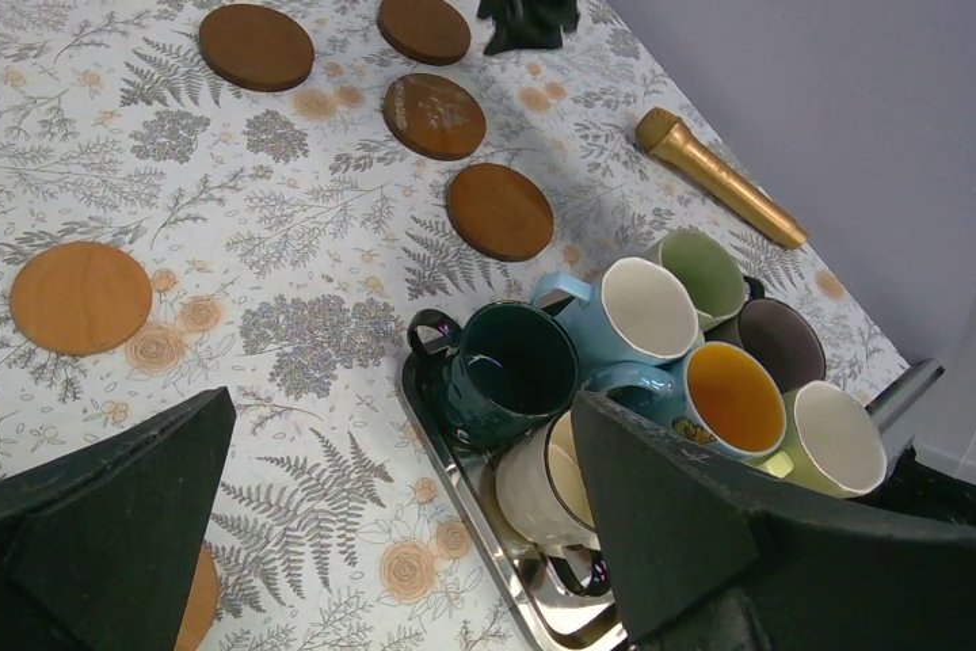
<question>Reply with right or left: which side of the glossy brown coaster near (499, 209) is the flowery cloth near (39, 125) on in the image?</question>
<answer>Left</answer>
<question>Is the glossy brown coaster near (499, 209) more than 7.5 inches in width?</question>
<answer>No</answer>
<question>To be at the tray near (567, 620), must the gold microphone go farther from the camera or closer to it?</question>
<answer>Closer</answer>
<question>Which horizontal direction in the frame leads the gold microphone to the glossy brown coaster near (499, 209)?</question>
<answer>Left</answer>
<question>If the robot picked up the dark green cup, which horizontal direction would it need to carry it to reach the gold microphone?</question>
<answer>Right</answer>
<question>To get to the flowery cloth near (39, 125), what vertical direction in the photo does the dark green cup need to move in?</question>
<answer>Up</answer>
